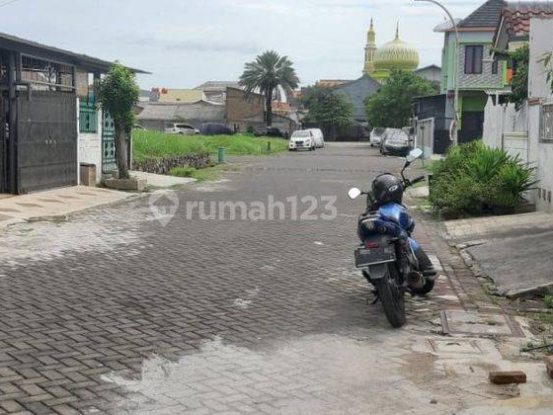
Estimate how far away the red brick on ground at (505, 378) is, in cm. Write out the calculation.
Opposite edges: (488, 378), (526, 376)
Actual span ≈ 26.2 cm
Span in pixels = √((526 − 488)² + (378 − 376)²) = 38 px
Focal length ≈ 780 px
Depth = focal length × actual span ÷ span in pixels = 780 × 26.2 ÷ 38 = 537.8 cm
